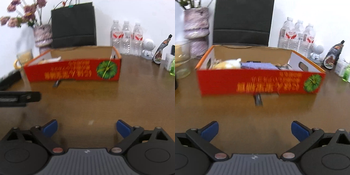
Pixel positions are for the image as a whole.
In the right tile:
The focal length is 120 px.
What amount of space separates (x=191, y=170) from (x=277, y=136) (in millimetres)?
167

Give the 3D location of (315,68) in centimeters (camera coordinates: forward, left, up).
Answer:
(33.3, -16.6, 5.9)

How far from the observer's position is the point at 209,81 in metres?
0.228

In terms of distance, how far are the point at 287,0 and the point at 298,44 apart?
26.4cm

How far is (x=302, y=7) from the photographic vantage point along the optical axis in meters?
0.521

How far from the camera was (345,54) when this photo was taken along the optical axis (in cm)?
70.9

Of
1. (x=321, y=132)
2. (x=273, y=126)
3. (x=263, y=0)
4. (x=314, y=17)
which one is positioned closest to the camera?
(x=321, y=132)

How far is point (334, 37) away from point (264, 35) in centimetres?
51.6

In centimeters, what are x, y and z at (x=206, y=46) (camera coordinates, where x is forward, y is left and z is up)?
(51.3, 27.5, 20.9)

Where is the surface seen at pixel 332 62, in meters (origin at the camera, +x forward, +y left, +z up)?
(0.549, -0.388, 0.140)

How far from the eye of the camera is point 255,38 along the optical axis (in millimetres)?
489

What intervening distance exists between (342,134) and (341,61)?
58.8cm

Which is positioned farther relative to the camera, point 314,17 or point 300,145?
point 314,17

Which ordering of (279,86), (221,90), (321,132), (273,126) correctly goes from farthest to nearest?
(279,86), (221,90), (273,126), (321,132)

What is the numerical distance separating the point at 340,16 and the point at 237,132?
889 mm

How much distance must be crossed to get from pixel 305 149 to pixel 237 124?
0.506 ft

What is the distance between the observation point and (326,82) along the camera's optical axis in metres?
0.417

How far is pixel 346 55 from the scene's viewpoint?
71.3 centimetres

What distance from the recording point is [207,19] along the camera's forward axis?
17.14 inches

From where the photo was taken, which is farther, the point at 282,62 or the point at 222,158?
the point at 282,62

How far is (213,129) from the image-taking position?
0.390 feet

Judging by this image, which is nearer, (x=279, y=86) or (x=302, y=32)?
(x=279, y=86)

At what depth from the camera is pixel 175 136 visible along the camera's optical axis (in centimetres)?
6.4
